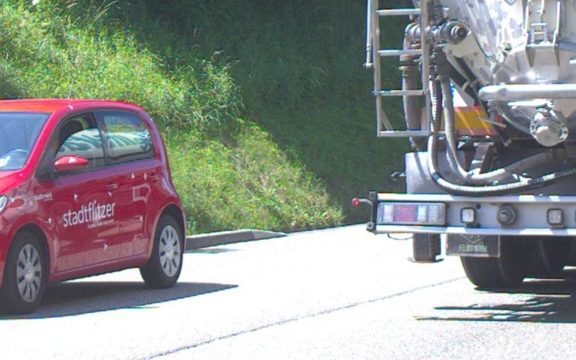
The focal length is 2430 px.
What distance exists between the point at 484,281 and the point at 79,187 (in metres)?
2.98

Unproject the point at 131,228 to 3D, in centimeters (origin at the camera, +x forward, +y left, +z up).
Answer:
(1765, 113, -35)

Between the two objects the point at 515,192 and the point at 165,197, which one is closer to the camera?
the point at 515,192

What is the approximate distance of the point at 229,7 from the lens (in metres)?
34.9

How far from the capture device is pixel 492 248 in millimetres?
15151

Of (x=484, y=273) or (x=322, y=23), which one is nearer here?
(x=484, y=273)

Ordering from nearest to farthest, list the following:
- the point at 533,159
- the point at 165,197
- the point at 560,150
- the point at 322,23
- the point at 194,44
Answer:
the point at 560,150 < the point at 533,159 < the point at 165,197 < the point at 194,44 < the point at 322,23

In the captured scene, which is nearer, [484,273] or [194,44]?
[484,273]

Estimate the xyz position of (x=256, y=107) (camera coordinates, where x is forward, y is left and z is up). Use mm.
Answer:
(30759, 401, 911)

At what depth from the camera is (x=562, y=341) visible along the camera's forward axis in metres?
15.1

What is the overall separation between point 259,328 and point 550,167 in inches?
85.5

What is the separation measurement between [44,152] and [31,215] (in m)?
2.12

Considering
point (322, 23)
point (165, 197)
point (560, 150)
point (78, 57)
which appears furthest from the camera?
point (322, 23)

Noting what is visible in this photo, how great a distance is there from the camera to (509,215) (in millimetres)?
15142

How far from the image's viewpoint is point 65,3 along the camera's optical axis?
28937 millimetres

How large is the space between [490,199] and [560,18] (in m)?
1.26

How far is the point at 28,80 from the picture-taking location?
2683 cm

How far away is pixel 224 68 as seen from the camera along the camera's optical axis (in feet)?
102

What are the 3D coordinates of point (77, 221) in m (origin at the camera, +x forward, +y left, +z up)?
(16.90, 1.46, -0.29)

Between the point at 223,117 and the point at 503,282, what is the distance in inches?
494

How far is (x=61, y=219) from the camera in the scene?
16.7 metres

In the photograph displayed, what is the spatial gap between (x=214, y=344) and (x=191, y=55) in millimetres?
15992

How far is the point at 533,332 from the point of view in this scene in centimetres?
1569
